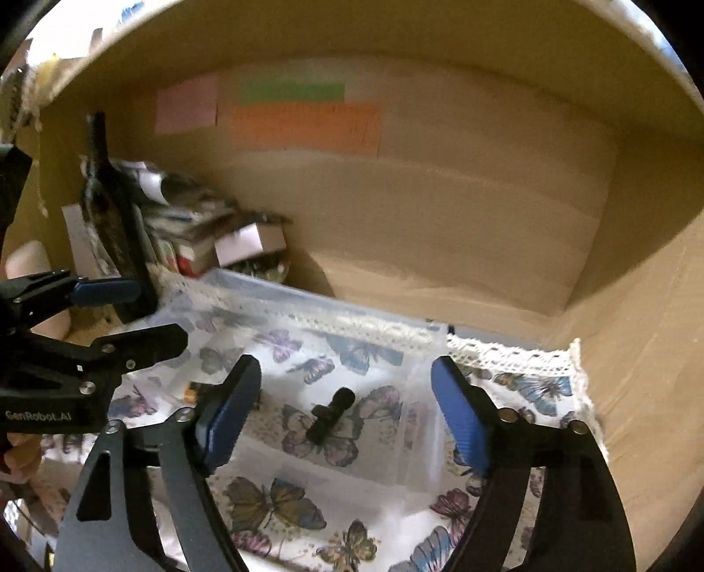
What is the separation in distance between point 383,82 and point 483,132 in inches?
4.96

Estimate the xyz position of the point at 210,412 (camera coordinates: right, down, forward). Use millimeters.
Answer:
(-43, 38, 72)

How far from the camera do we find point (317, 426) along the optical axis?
0.694 feet

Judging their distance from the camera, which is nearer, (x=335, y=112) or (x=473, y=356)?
(x=335, y=112)

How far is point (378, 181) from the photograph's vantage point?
309mm

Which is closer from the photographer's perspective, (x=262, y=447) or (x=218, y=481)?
(x=218, y=481)

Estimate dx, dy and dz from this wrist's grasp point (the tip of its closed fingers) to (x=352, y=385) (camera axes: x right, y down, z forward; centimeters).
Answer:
(0.6, 5.9, 13.7)

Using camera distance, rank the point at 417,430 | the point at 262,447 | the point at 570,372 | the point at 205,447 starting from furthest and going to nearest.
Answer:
the point at 570,372 → the point at 417,430 → the point at 262,447 → the point at 205,447

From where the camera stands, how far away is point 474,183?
0.276 meters

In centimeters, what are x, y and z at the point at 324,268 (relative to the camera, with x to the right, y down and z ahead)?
(-3.0, -3.4, 39.3)

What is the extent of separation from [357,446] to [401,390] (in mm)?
81

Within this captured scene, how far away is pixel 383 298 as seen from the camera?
1.293 feet

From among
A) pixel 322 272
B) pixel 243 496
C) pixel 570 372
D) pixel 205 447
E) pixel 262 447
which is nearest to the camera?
pixel 205 447

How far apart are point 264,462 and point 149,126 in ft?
1.770

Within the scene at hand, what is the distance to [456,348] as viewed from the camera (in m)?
0.310

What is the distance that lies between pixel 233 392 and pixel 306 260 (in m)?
0.320

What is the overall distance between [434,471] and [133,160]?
0.670 metres

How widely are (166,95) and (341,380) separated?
51.2 centimetres

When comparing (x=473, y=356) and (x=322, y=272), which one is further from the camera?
(x=322, y=272)

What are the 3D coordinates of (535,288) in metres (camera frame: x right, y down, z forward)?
(0.269, -0.005, 0.317)

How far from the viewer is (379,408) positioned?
245mm

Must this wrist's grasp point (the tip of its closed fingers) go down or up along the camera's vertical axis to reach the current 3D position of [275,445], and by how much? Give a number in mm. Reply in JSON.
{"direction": "down", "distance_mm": 95}

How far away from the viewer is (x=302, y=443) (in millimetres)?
206

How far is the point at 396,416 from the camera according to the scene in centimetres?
23.7

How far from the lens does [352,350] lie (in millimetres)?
305

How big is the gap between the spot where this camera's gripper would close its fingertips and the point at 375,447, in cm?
13.0

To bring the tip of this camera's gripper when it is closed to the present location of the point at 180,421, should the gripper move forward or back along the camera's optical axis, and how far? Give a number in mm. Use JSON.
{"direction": "back", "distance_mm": 63}
